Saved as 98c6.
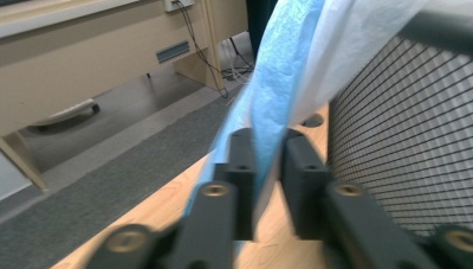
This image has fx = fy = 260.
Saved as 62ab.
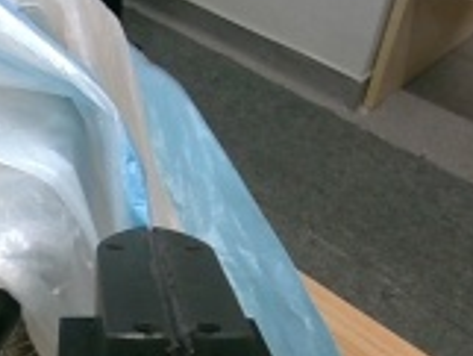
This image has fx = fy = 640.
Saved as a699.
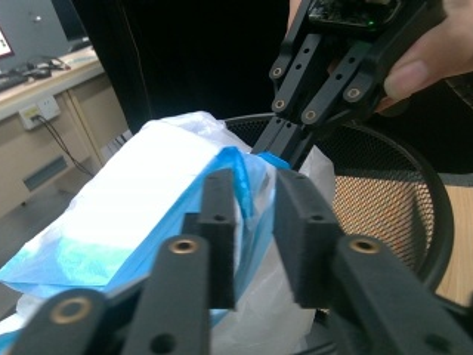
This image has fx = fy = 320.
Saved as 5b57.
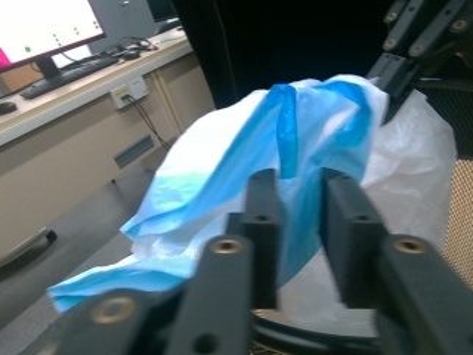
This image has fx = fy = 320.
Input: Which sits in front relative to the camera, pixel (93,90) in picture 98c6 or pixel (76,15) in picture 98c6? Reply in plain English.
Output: Between pixel (93,90) in picture 98c6 and pixel (76,15) in picture 98c6, the one closer to the camera is pixel (76,15) in picture 98c6.
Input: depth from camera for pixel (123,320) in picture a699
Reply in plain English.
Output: The distance from the camera to pixel (123,320) in picture a699 comes out to 0.06 meters.
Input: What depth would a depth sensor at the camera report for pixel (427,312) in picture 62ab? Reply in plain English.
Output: In camera coordinates, pixel (427,312) in picture 62ab has a depth of 1.21 meters.
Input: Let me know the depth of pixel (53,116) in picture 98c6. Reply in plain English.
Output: Pixel (53,116) in picture 98c6 lies at roughly 1.58 meters from the camera.
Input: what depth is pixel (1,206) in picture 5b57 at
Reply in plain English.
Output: From the lens, pixel (1,206) in picture 5b57 is about 1.24 meters away.
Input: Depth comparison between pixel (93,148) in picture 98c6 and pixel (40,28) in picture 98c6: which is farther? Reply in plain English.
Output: Measured from the camera, the farther of pixel (93,148) in picture 98c6 and pixel (40,28) in picture 98c6 is pixel (93,148) in picture 98c6.
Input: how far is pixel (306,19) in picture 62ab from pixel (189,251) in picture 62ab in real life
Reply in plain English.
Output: The segment joining pixel (189,251) in picture 62ab and pixel (306,19) in picture 62ab has a length of 1.58 meters.
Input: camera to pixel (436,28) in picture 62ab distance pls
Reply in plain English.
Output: The estimated depth of pixel (436,28) in picture 62ab from the camera is 1.70 meters.
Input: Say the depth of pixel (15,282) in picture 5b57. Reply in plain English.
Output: Pixel (15,282) in picture 5b57 is at a depth of 1.64 meters.
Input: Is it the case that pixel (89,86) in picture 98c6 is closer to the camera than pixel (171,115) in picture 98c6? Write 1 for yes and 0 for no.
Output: 1
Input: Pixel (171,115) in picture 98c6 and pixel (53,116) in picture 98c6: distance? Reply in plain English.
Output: The 3D distance between pixel (171,115) in picture 98c6 and pixel (53,116) in picture 98c6 comes to 0.71 meters.
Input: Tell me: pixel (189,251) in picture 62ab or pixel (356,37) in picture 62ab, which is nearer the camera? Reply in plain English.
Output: Measured from the camera, the closer of pixel (189,251) in picture 62ab and pixel (356,37) in picture 62ab is pixel (189,251) in picture 62ab.
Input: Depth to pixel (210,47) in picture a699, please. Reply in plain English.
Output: Relative to the camera, pixel (210,47) in picture a699 sits at a depth of 1.36 meters.
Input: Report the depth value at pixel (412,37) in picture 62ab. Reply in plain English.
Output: The distance from the camera to pixel (412,37) in picture 62ab is 1.62 meters.
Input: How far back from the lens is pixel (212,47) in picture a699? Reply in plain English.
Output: Pixel (212,47) in picture a699 sits 1.36 meters from the camera.
